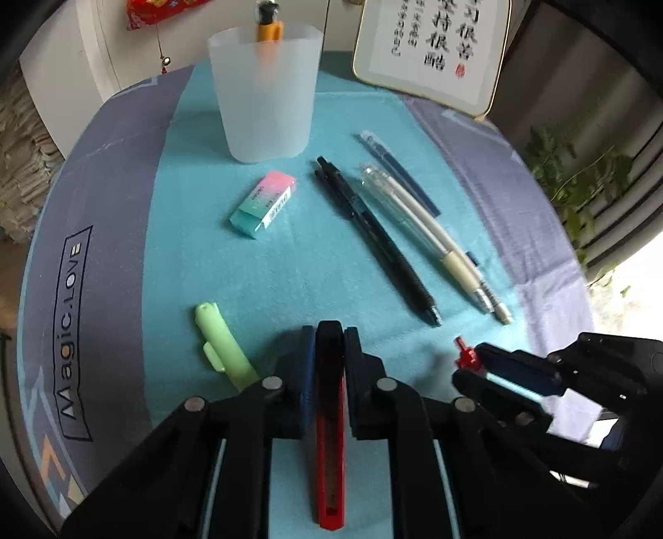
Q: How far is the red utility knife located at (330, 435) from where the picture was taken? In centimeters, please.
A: 10.3 cm
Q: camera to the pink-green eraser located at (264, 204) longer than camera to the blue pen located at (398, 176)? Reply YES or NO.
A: NO
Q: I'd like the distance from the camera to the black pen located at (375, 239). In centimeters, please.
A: 15.3 cm
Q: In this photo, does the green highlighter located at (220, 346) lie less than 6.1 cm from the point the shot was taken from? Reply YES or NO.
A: NO
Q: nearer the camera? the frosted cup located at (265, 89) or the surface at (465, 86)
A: the frosted cup located at (265, 89)
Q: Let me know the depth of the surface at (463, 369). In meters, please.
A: 0.109 m
